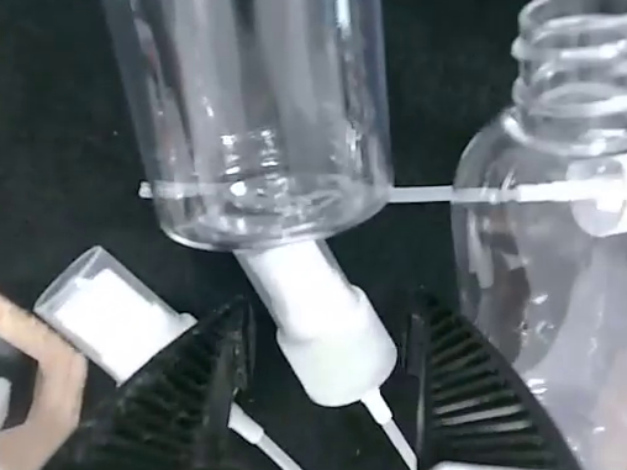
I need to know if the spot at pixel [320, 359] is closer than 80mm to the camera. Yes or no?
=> No
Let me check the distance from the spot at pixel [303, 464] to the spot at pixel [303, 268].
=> 74mm
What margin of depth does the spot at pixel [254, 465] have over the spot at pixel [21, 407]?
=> 24mm
